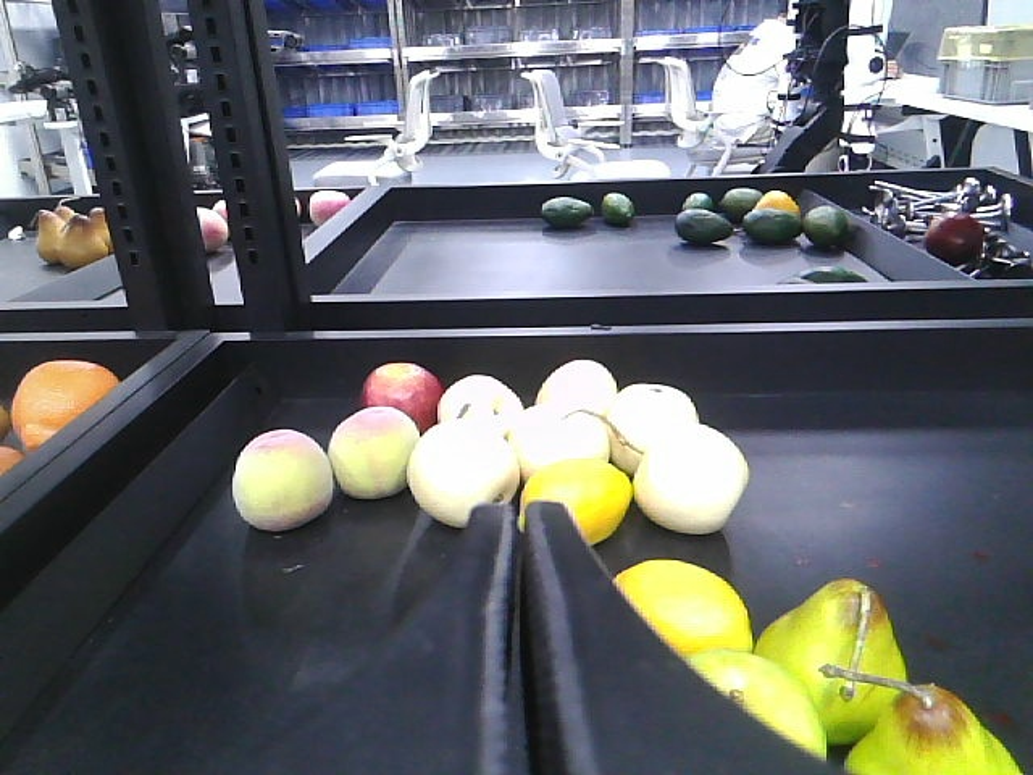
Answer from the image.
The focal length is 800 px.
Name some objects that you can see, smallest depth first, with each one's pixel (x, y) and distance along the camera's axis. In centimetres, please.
green pear: [927, 728]; 32.9 cm
green pear: [846, 624]; 39.6 cm
yellow lemon: [691, 607]; 44.1 cm
yellow lemon: [596, 493]; 56.8 cm
orange fruit: [52, 394]; 71.4 cm
red apple: [410, 388]; 72.3 cm
green avocado: [827, 226]; 126.3 cm
green avocado: [765, 226]; 131.7 cm
green avocado: [698, 226]; 132.3 cm
brown pear: [83, 244]; 136.2 cm
yellow lemon: [777, 199]; 136.4 cm
brown pear: [50, 225]; 140.0 cm
green avocado: [735, 204]; 144.2 cm
green avocado: [559, 212]; 146.8 cm
green avocado: [701, 199]; 146.8 cm
green avocado: [617, 209]; 147.9 cm

